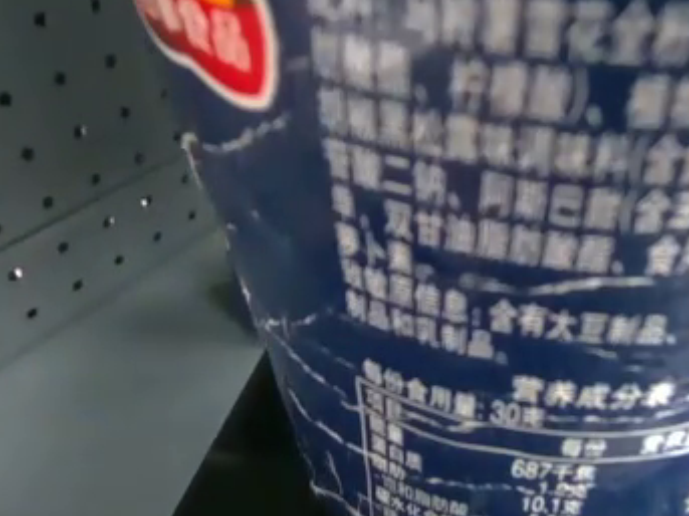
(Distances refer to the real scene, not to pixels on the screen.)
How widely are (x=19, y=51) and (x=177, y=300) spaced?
0.122 m

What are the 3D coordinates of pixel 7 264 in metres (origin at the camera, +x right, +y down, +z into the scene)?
(-0.127, 0.003, 0.266)

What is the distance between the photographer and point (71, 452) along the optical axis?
257 millimetres

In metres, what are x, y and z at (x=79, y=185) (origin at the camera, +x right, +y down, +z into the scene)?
(-0.105, -0.028, 0.279)

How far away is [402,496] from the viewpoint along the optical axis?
5.9cm

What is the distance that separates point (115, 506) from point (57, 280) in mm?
98

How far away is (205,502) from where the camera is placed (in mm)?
74

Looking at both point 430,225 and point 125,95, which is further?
point 125,95

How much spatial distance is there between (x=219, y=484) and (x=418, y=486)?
1.12 inches

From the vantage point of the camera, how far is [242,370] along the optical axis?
291 millimetres

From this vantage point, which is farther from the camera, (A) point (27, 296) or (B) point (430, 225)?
(A) point (27, 296)

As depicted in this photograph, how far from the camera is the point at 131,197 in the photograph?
29.9 centimetres

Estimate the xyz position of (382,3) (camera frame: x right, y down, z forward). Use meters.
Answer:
(0.002, -0.012, 0.033)

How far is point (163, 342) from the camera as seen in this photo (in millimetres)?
298

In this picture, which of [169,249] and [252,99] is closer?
[252,99]

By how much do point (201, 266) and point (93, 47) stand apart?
0.113 meters

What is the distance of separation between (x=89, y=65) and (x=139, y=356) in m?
0.118

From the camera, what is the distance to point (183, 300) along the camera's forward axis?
0.316m

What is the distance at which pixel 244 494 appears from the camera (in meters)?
0.074

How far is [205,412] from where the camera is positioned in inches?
10.83

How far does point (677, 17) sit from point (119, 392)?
0.915ft
